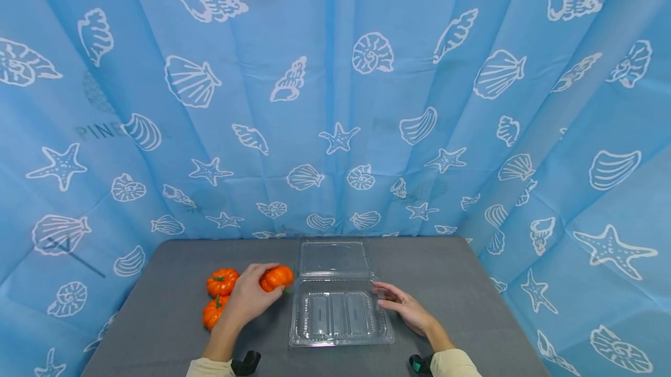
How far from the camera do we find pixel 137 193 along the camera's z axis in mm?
671

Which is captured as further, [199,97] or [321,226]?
[321,226]

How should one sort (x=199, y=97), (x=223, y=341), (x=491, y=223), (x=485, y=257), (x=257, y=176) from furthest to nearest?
(x=491, y=223) → (x=485, y=257) → (x=257, y=176) → (x=199, y=97) → (x=223, y=341)

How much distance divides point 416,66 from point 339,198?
1.318 ft

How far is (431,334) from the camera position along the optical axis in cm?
51.6

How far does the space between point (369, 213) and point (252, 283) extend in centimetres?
39.1

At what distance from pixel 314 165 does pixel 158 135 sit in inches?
13.79

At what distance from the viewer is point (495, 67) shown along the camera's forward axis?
1.606 ft

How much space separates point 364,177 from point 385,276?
0.32 m

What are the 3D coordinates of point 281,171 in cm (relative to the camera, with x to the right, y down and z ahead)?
(-12.7, -4.5, 63.6)

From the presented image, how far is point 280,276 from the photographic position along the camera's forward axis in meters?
0.57

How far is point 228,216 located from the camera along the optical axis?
740mm

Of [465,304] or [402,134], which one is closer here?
[402,134]

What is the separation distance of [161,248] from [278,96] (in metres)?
0.70

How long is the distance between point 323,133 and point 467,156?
14.65 inches

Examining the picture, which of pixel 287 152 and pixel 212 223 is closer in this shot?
pixel 287 152

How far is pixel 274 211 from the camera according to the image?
73.6cm

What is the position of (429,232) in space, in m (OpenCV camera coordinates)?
(0.331, 0.168, 0.839)

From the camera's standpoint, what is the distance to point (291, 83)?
47.7 centimetres

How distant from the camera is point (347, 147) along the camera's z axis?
0.59 metres

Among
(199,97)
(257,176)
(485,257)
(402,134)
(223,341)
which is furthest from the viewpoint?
(485,257)

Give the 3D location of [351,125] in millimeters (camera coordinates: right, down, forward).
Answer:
(46, -153, 555)

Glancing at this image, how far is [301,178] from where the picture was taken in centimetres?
66.0
